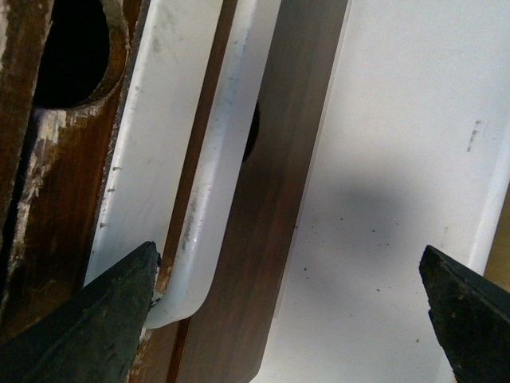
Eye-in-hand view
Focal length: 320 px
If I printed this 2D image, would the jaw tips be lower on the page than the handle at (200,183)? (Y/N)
Y
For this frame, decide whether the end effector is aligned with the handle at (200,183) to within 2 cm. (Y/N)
N
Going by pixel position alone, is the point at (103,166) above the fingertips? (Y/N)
Y
